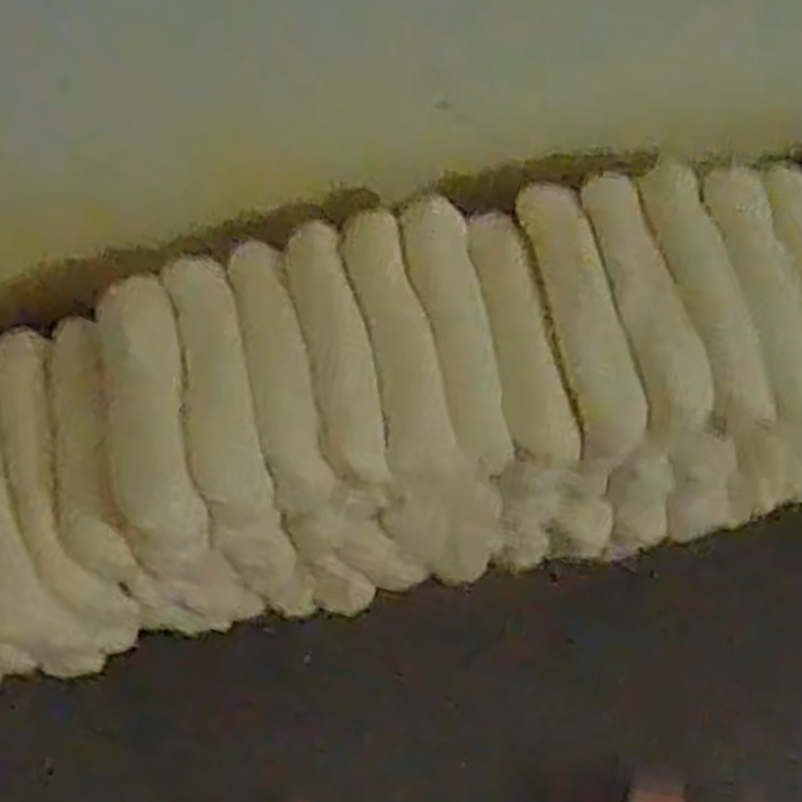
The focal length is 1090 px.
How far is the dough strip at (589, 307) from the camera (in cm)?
46.2
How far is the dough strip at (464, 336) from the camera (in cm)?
45.4
